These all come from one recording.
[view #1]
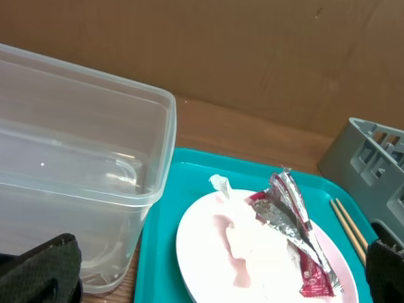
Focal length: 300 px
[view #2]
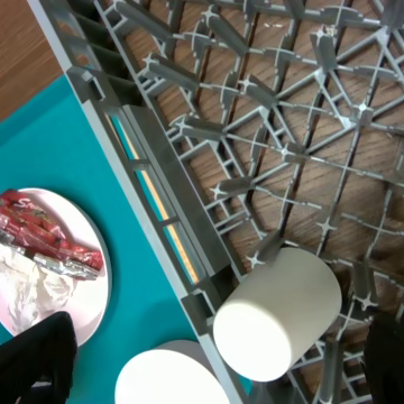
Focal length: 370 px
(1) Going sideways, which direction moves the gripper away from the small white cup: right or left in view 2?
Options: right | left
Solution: left
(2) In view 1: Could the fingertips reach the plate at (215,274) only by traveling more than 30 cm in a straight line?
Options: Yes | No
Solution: No
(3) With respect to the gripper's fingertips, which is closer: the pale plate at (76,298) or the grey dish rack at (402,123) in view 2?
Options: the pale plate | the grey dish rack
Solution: the grey dish rack
